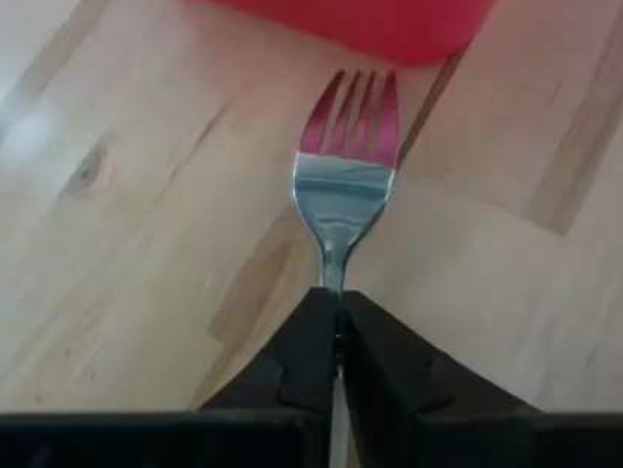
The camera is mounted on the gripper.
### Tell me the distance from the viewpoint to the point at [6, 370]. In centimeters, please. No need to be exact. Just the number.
13

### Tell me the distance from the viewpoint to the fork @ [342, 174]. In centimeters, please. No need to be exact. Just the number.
12

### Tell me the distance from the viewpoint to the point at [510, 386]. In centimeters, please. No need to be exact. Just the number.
11

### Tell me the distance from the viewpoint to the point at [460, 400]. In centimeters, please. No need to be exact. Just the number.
6

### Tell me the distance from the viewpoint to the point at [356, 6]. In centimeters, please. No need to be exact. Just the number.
12

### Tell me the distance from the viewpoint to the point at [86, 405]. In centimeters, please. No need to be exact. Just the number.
12

